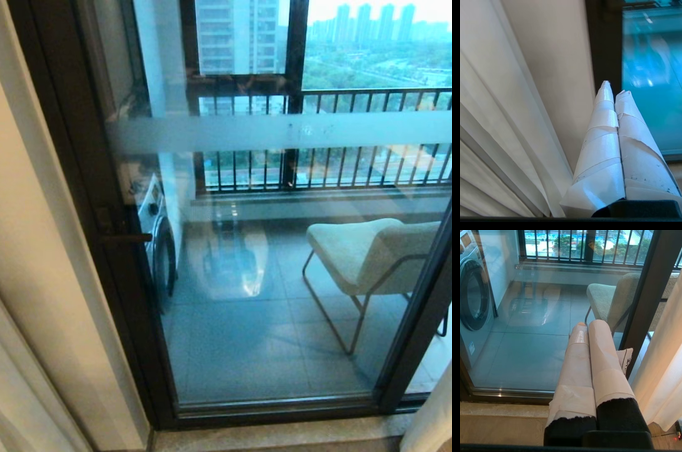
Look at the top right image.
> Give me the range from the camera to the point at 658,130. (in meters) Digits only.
1.043
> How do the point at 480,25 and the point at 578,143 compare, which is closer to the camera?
point at 480,25
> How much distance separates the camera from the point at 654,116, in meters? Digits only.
0.955
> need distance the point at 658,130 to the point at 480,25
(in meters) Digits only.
0.965
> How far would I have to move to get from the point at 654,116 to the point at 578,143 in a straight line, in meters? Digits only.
0.420
